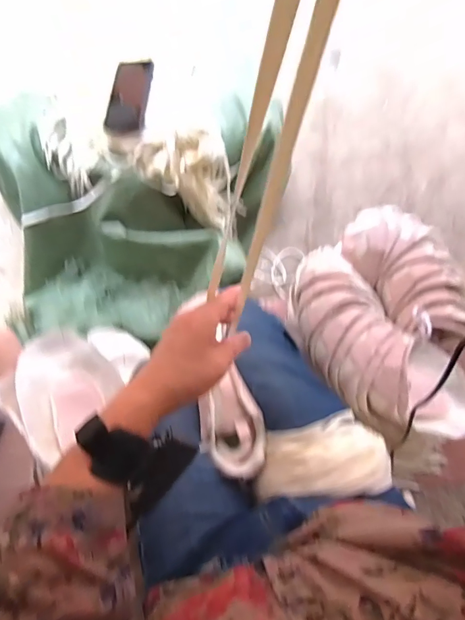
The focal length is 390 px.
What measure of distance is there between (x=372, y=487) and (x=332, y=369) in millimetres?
300

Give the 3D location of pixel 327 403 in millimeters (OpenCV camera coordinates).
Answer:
(138, 136, 554)

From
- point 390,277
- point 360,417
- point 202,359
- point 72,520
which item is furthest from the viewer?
point 390,277

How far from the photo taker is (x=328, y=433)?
0.491m

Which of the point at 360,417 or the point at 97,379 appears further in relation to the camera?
the point at 360,417

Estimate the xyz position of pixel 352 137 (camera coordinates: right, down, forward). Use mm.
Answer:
(372, -523, 1241)

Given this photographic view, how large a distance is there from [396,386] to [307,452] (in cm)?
28.3

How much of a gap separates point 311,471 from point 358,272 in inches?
18.22

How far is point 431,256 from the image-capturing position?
29.79 inches

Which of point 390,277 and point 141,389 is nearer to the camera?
point 141,389

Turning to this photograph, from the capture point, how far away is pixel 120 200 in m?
0.867

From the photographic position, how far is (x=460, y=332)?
0.746 metres

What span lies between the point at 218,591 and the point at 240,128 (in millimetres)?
846

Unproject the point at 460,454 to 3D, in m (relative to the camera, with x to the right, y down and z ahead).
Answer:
(0.584, 0.370, 0.959)

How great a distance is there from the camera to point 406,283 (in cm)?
78.3

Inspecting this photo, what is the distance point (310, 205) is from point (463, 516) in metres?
0.883

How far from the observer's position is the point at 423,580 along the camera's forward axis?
227 mm

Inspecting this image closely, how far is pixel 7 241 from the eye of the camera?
115.2 cm

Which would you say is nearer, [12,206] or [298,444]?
[298,444]

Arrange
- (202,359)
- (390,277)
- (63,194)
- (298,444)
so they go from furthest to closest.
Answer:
(63,194), (390,277), (298,444), (202,359)

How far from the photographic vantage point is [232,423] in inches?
20.03

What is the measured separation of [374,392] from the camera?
0.703m

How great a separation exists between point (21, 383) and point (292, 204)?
853 mm
